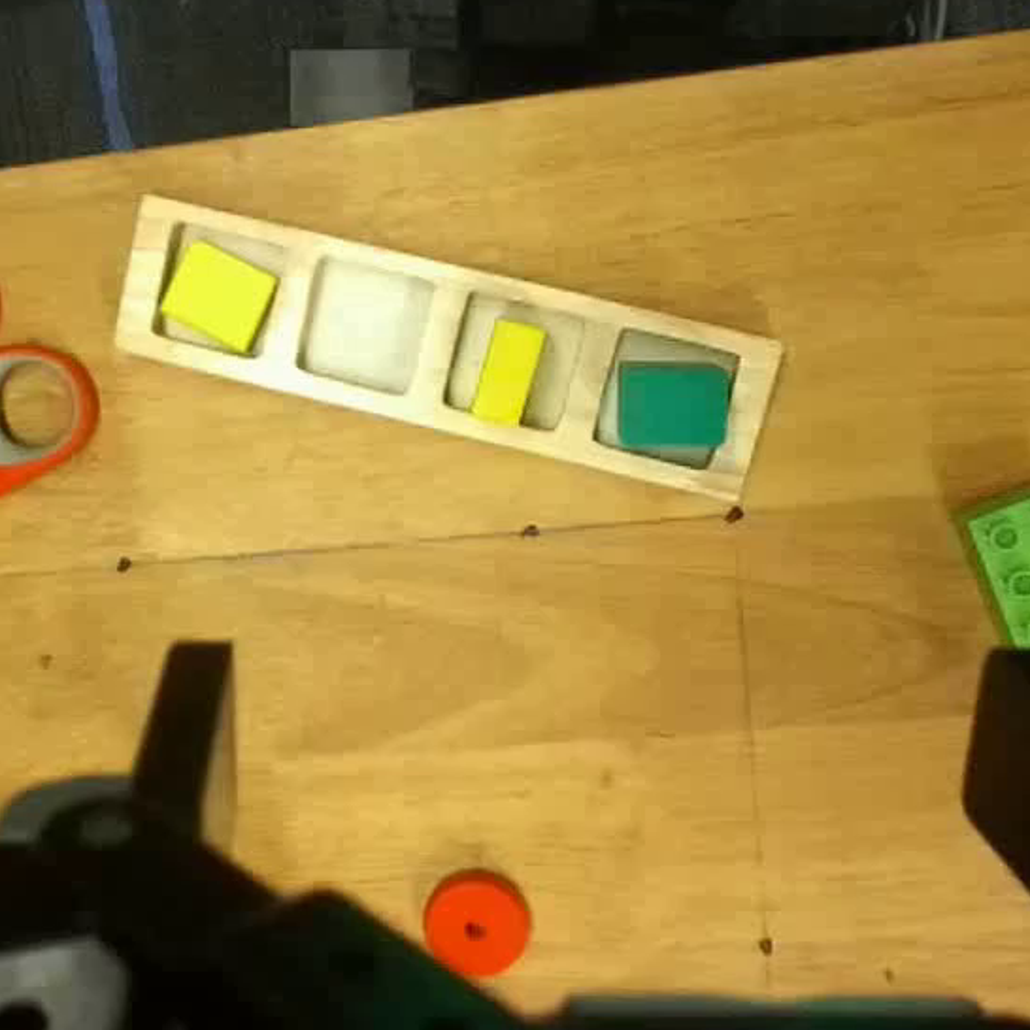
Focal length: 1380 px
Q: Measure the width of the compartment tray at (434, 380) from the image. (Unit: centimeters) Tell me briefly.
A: To grasp the compartment tray at (434, 380), the gripper must open about 5.4 centimeters.
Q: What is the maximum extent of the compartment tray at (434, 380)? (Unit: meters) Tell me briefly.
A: The longest side of the compartment tray at (434, 380) is approximately 0.219 meters.
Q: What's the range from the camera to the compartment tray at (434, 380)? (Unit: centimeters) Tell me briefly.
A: Measured from the camera, the compartment tray at (434, 380) is 46.4 centimeters away.
